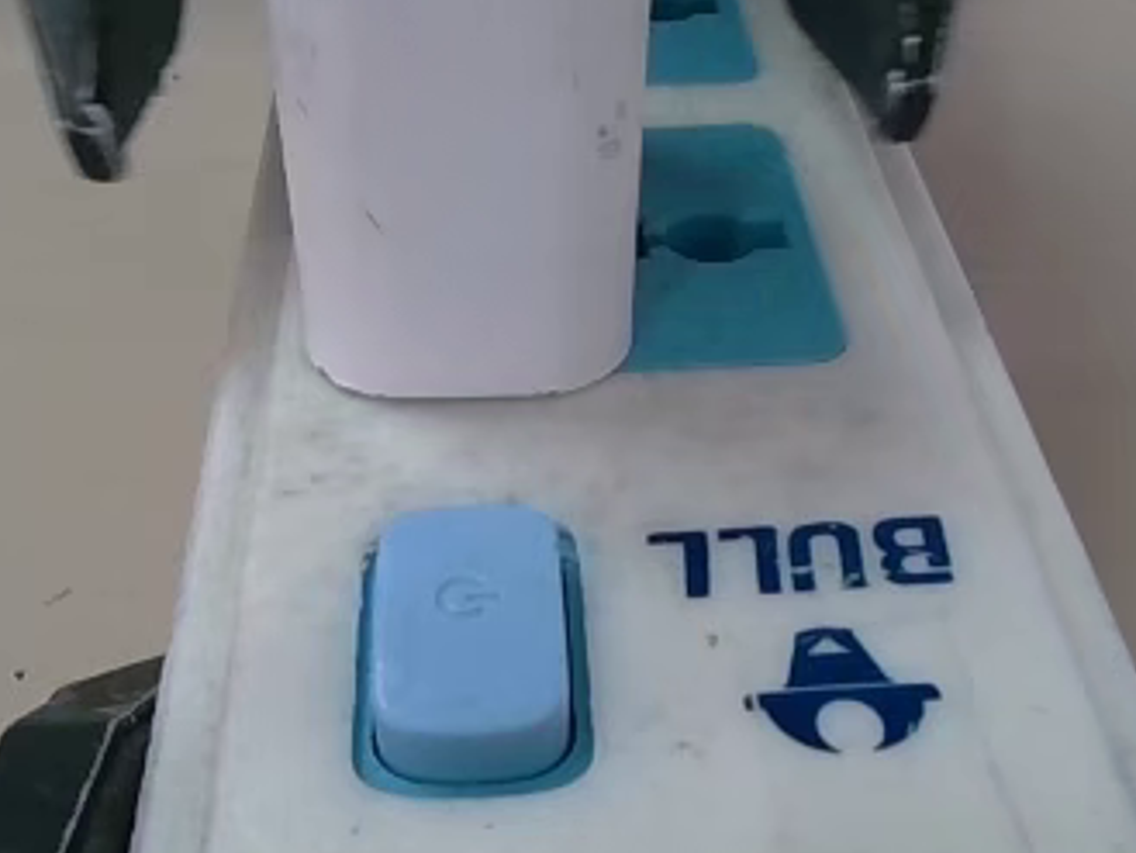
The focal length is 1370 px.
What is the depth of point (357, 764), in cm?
7.1
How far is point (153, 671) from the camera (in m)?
0.088
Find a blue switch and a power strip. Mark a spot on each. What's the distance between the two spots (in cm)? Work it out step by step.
Blue switch: pixel (467, 661), depth ≈ 7.2 cm
Power strip: pixel (826, 834), depth ≈ 6.8 cm
Difference in the image plane ≈ 2.0 cm
Depth difference = 7.2 − 6.8 = 0.4 cm
Total distance = √(difference in the image plane² + depth difference²) = √(2.0² + 0.4²) = 2.0 cm
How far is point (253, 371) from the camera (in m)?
0.093
